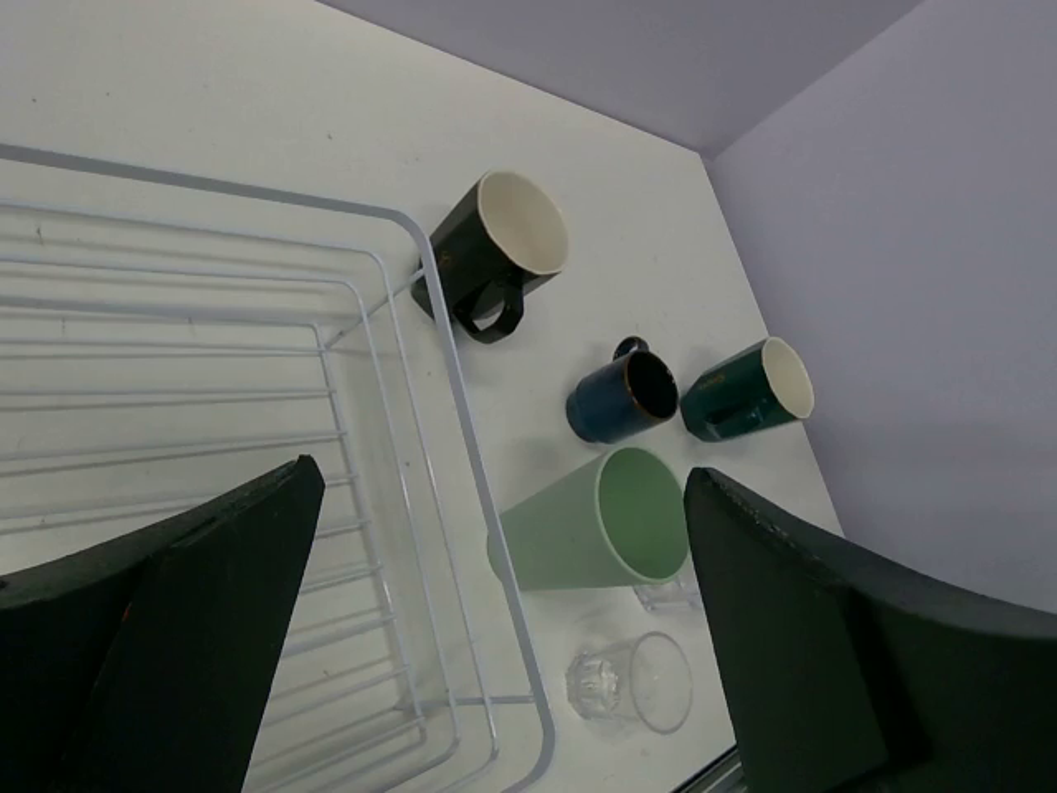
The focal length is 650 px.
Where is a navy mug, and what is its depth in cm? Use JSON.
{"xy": [625, 397], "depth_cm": 50.9}
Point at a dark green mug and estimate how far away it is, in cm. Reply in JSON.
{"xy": [753, 392], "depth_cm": 59.9}
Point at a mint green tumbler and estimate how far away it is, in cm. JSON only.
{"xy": [555, 529], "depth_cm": 40.1}
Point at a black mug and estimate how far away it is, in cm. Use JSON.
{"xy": [501, 243], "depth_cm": 44.3}
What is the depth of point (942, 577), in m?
0.778
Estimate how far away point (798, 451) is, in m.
0.816
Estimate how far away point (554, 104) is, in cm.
73.7
